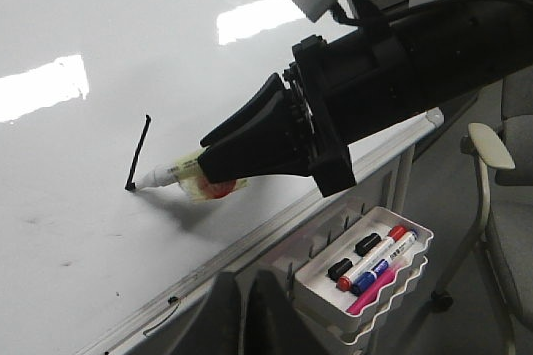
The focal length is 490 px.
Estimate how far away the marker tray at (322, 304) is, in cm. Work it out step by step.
Physical size ≈ 10.9 cm
Edges: (327, 247), (397, 306)
Size in the image = sqrt((397 - 327)^2 + (306 - 247)^2) = 92 px
Depth = focal length * physical size / size in the image = 490 * 10.9 / 92 = 58.1 cm
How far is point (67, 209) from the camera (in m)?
0.315
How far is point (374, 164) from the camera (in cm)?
50.0
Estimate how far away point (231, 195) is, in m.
0.389
